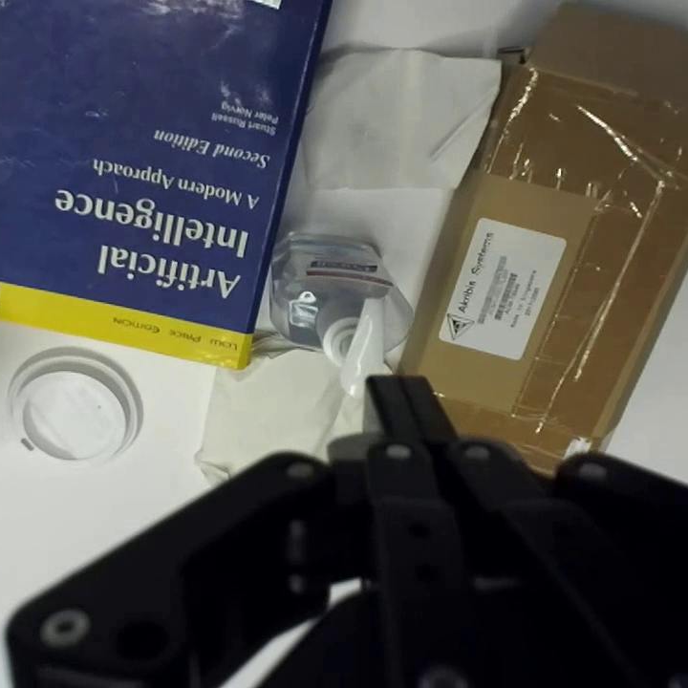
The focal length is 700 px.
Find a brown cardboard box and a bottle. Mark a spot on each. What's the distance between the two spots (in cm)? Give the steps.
Brown cardboard box: at (625, 108), depth ≈ 36.9 cm
Bottle: at (340, 309), depth ≈ 33.0 cm
Difference across the image ≈ 18.8 cm
Depth difference = 36.9 − 33.0 = 3.9 cm
Straight-line distance = √(difference across the image² + depth difference²) = √(18.8² + 3.9²) = 19.2 cm
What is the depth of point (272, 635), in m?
0.116
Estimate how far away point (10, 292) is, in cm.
41.0
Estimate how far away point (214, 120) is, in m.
0.381
